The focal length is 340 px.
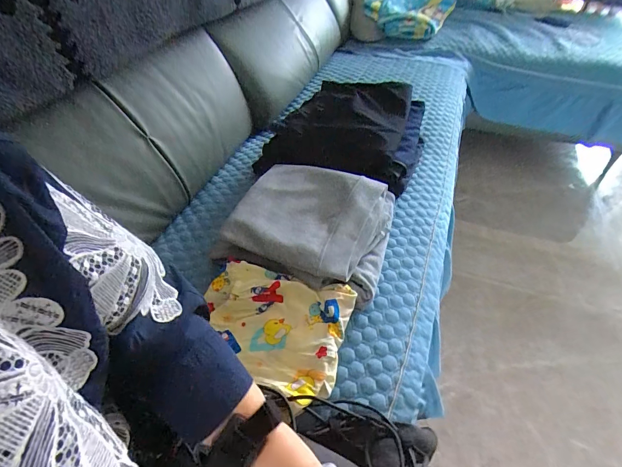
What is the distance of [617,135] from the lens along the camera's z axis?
55.80 inches

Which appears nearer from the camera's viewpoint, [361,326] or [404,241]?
[361,326]

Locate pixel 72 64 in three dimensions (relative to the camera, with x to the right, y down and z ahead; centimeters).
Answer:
(-36.7, -26.0, 52.7)

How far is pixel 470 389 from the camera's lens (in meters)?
0.92

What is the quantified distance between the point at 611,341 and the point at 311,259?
109.9cm

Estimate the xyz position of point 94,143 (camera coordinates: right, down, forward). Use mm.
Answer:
(-365, -151, 578)

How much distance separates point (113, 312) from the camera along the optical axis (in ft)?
0.82

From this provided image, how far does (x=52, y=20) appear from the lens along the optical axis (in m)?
0.49

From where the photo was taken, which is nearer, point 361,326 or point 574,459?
point 361,326

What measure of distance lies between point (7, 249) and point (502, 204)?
65.30 inches

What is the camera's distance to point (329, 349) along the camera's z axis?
48.2 centimetres

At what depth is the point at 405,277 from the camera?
2.022 ft

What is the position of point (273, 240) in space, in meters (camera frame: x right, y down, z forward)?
(-0.063, 0.012, 0.572)

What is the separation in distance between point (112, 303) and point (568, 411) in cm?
111.7

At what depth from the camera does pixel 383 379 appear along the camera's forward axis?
19.44 inches

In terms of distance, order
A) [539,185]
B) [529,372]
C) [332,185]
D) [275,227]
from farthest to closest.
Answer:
[539,185], [529,372], [332,185], [275,227]

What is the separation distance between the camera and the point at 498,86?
4.301ft

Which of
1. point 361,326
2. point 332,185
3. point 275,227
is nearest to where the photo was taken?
point 361,326

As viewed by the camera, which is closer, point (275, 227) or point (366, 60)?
point (275, 227)

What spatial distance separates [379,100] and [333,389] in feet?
2.00

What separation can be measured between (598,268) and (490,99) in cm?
72.6

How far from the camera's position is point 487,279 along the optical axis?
3.922 feet

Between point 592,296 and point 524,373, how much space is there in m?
0.41
